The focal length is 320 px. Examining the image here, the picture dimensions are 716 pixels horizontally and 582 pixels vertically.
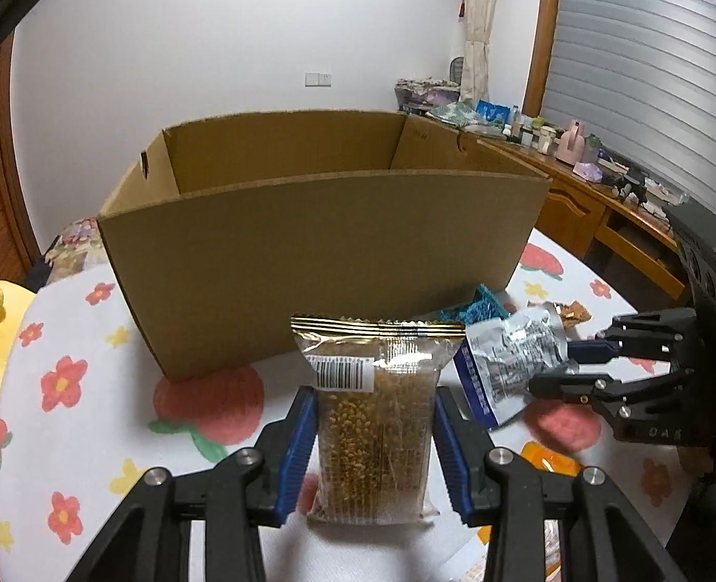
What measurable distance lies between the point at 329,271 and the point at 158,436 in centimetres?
14.6

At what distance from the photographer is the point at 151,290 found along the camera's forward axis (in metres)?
0.137

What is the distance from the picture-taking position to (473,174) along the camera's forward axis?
0.177 metres

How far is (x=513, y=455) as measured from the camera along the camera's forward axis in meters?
0.070

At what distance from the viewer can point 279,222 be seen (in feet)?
0.483

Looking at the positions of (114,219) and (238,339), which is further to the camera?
(238,339)

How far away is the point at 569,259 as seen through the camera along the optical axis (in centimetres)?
36.4

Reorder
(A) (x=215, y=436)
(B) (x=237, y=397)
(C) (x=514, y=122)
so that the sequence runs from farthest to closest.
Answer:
1. (C) (x=514, y=122)
2. (B) (x=237, y=397)
3. (A) (x=215, y=436)

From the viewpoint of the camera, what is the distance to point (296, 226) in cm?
15.3

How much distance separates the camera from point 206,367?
188mm

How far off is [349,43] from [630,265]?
2.005 metres

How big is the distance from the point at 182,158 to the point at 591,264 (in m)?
1.497

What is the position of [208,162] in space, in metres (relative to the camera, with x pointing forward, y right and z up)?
(0.309, -0.167, 0.144)

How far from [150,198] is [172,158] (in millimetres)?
128

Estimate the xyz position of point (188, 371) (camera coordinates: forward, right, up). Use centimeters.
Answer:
(18.3, -11.1, -5.0)

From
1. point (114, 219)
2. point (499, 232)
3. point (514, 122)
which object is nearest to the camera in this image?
point (114, 219)

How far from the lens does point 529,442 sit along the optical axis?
168mm

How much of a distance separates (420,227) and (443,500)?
0.522 ft

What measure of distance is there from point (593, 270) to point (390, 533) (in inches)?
60.52

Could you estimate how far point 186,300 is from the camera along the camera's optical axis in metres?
0.151

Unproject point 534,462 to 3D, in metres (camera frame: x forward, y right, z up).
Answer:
(0.155, 0.109, -0.106)

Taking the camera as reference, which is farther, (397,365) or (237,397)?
(237,397)

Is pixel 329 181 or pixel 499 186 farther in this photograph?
pixel 499 186
